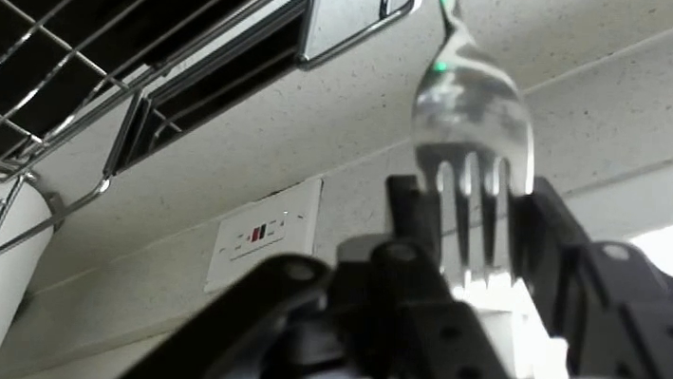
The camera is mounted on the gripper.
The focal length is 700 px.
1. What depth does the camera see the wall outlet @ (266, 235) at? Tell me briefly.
The wall outlet @ (266, 235) sits about 61.8 cm away.
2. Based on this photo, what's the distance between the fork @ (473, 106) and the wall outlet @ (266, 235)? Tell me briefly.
Looks like 46.9 cm.
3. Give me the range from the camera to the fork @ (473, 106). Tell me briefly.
Roughly 16.3 cm from the viewpoint.
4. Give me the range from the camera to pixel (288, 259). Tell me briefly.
About 12.3 cm.
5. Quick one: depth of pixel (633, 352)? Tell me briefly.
It's roughly 9.3 cm from the lens.
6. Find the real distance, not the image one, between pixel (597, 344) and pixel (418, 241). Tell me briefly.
approx 3.8 cm
